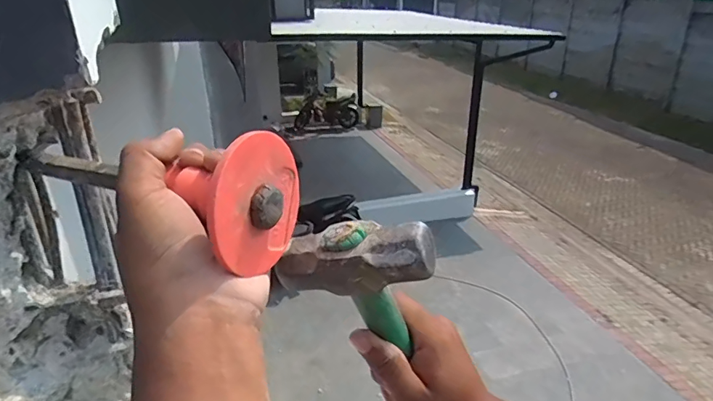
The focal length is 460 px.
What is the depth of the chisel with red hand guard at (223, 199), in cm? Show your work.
Edge pixels: (29, 168), (284, 140)
True size ≈ 15.6 cm
Apparent size = sqrt((284 - 29)^2 + (168 - 140)^2) = 257 px
Distance = focal length * true size / apparent size = 460 * 15.6 / 257 = 27.9 cm
